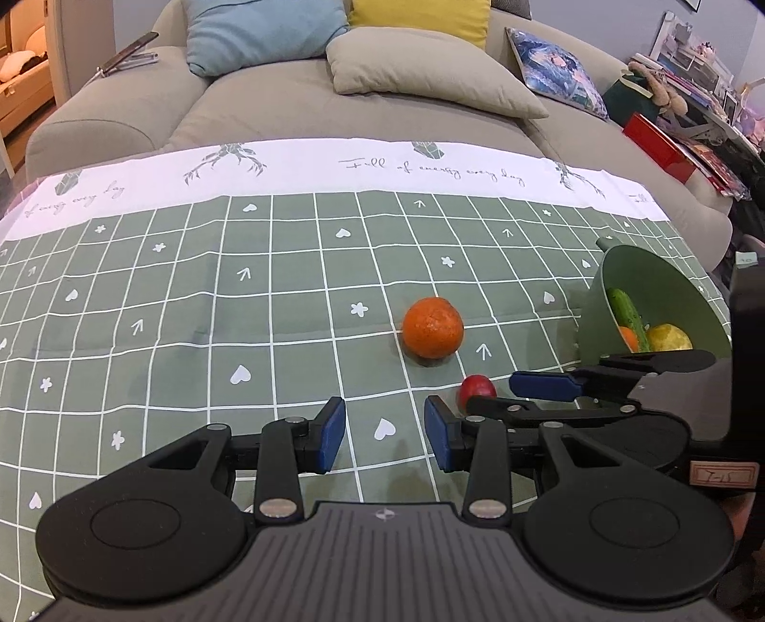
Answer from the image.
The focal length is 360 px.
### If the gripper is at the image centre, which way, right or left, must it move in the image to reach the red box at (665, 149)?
right

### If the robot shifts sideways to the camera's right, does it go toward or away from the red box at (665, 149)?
toward

